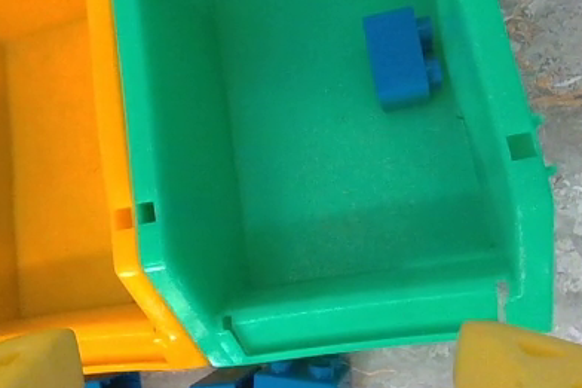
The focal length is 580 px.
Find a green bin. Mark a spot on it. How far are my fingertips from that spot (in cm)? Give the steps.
Where the fingertips would meet: pixel (268, 354), depth ≈ 9.3 cm
Green bin: pixel (305, 194), depth ≈ 24.6 cm
Ahead = object depth − fingertip depth = 24.6 − 9.3 = 15.3 cm
Right of the fingertips ≈ 1.7 cm
Down from the fingertips ≈ -1.0 cm
Total distance = √(ahead² + right² + down²) = √(15.3² + 1.7² + (-1.0)²) = 15.4 cm
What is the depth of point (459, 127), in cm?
23.1
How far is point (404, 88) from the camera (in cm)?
21.1
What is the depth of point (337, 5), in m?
0.255
